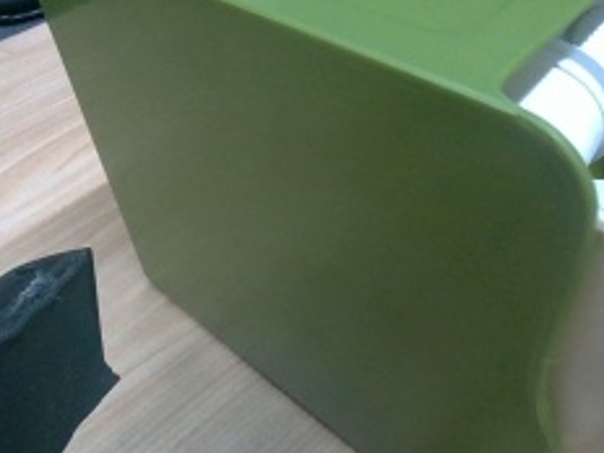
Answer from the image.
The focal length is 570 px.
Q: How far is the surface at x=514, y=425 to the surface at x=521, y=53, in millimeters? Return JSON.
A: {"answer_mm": 66}
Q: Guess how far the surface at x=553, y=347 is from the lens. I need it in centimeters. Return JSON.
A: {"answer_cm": 8.2}
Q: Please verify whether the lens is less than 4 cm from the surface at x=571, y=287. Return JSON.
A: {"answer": false}
